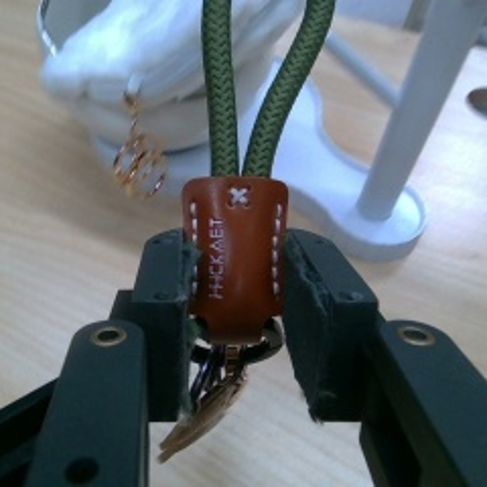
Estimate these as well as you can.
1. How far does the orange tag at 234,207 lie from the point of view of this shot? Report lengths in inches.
3.5 inches
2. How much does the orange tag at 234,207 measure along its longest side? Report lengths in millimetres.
34 millimetres
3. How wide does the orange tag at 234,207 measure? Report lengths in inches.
0.7 inches
